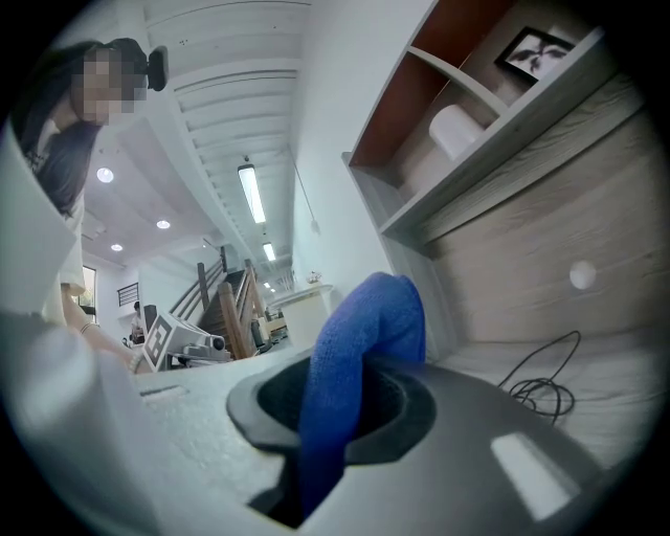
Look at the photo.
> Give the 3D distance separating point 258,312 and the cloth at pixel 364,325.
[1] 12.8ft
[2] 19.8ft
1
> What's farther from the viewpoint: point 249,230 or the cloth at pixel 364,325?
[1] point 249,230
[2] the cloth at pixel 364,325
1
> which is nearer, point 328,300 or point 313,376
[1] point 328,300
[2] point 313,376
2
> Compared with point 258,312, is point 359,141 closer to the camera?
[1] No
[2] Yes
2
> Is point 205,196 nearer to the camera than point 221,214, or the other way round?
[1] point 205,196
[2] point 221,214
1
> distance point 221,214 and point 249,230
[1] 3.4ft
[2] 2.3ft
1
